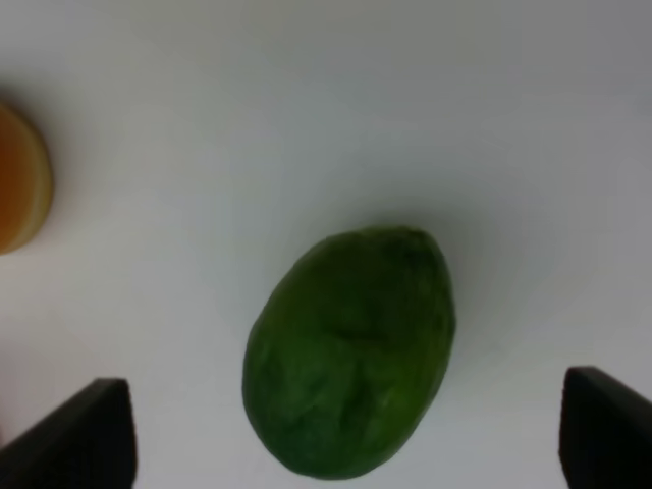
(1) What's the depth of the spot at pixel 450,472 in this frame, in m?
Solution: Relative to the camera, the spot at pixel 450,472 sits at a depth of 0.229 m.
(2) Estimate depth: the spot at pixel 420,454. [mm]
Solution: From the viewpoint of this photo, the spot at pixel 420,454 is 231 mm away.
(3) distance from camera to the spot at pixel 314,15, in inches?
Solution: The spot at pixel 314,15 appears at a camera distance of 9.0 in.
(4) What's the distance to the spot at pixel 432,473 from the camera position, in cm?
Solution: The distance between the lens and the spot at pixel 432,473 is 23.1 cm.
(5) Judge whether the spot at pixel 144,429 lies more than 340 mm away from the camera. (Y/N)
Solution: N
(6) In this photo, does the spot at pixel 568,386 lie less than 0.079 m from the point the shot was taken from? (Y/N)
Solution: N
